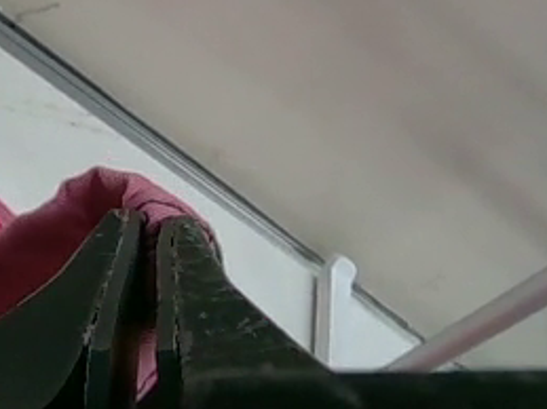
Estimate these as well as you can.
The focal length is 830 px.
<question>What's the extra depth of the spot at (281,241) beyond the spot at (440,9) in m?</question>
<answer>0.150 metres</answer>
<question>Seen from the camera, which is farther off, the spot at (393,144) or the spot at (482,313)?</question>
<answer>The spot at (393,144)</answer>
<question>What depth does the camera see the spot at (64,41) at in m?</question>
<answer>0.791 metres</answer>
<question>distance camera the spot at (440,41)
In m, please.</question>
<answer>0.738 metres</answer>
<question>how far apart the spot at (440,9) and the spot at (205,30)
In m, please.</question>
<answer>0.211 metres</answer>
